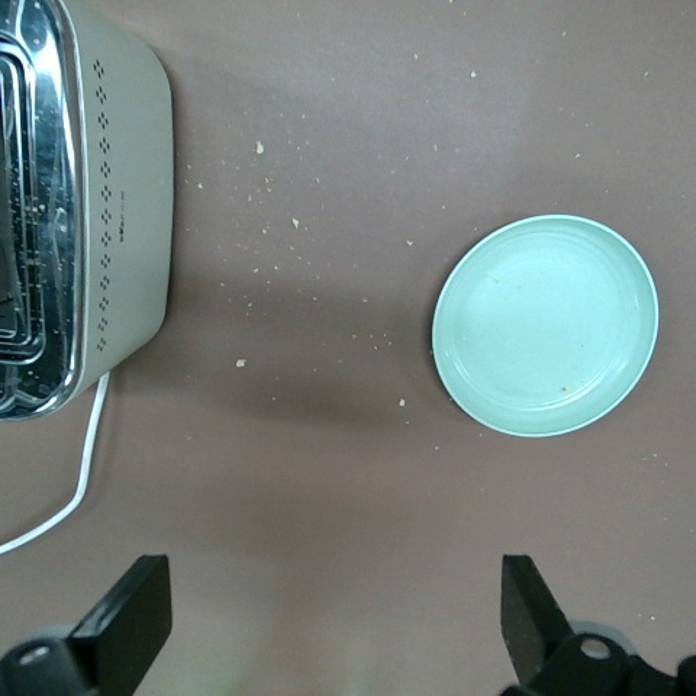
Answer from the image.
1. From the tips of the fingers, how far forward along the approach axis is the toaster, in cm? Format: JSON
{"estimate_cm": 12.6}
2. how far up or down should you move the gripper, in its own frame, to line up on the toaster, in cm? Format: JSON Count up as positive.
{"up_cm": 17.3}
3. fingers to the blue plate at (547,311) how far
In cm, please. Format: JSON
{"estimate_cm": 38.6}
